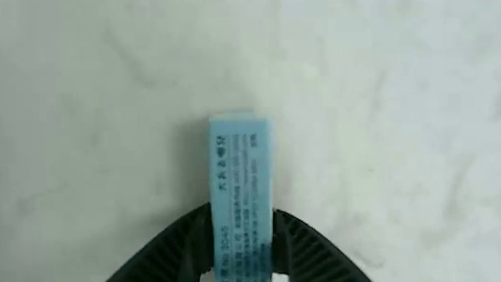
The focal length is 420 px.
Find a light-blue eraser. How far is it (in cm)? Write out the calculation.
Location: (242, 212)
Opposite edges: (212, 225), (272, 224)
Apparent span = √((272 − 212)² + (225 − 224)²) = 60 px
Real span ≈ 1.7 cm
Depth = focal length × real span / apparent span = 420 × 1.7 / 60 = 11.9 cm
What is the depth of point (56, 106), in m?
0.13
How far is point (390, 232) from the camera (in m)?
0.14
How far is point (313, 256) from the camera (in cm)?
10.8
